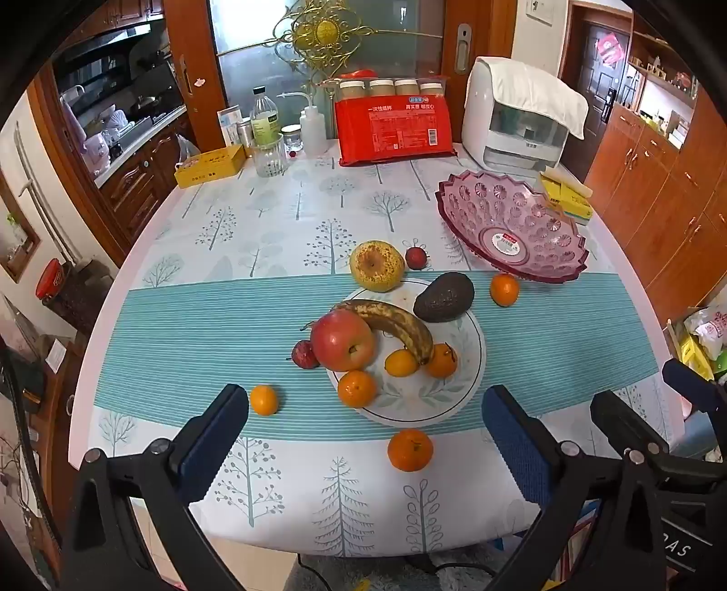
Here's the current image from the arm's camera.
Out of pixel (451,354) and pixel (544,114), closest to the camera is pixel (451,354).
The Euclidean distance from pixel (167,110) to pixel (452,418) measures 2433 millimeters.
Taking depth into account, pixel (451,354) and pixel (544,114) are 571 millimeters apart.
